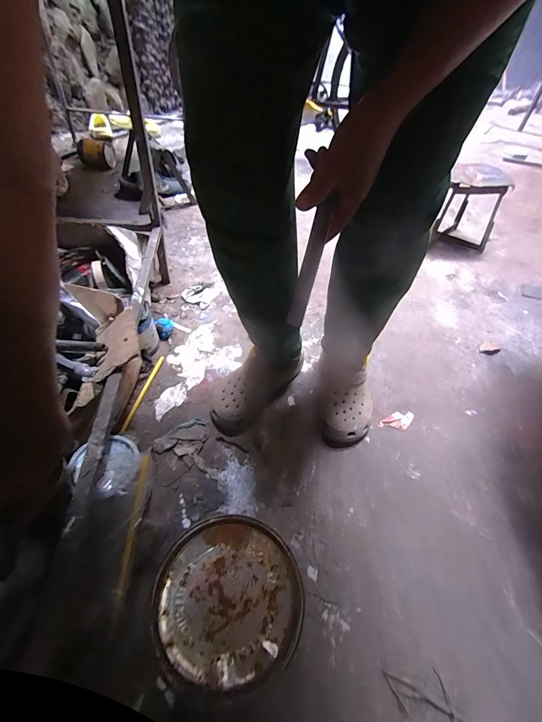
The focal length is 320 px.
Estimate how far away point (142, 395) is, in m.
0.749
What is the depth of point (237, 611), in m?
0.341
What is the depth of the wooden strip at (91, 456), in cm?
48.0
